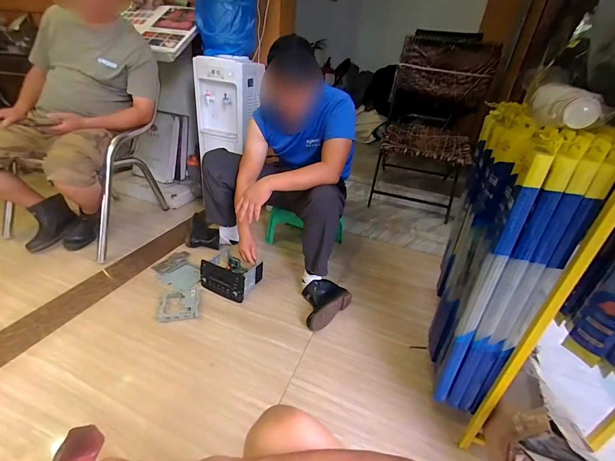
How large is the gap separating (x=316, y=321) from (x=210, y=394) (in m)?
0.399

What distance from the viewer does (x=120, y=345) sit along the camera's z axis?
38.98 inches

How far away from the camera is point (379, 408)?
2.831 ft

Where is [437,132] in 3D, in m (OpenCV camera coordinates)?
(0.629, -0.476, 1.489)

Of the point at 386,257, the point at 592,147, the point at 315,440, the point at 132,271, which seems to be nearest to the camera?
the point at 315,440

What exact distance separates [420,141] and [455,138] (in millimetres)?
154

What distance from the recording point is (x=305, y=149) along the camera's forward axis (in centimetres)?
120.0

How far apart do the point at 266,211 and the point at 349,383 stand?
1.033m

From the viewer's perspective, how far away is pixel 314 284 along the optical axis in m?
1.224

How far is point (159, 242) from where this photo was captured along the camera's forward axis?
1455mm

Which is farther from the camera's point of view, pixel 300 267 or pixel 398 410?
pixel 300 267

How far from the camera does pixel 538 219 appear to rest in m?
0.545

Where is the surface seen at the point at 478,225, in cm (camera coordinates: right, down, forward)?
(40.1, -1.1, 72.1)

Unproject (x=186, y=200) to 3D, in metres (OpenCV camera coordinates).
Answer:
(-0.724, -0.177, 1.826)

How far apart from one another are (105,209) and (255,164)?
0.664m

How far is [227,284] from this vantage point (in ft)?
3.880

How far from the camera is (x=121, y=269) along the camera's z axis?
1310mm

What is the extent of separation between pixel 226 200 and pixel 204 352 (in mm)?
636

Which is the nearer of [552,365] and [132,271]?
[552,365]

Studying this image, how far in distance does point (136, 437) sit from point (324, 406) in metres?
0.485

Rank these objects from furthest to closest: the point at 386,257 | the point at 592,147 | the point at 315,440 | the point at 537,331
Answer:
the point at 386,257 → the point at 537,331 → the point at 592,147 → the point at 315,440

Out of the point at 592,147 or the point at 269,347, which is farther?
the point at 269,347

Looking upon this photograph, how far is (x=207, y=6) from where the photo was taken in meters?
1.312
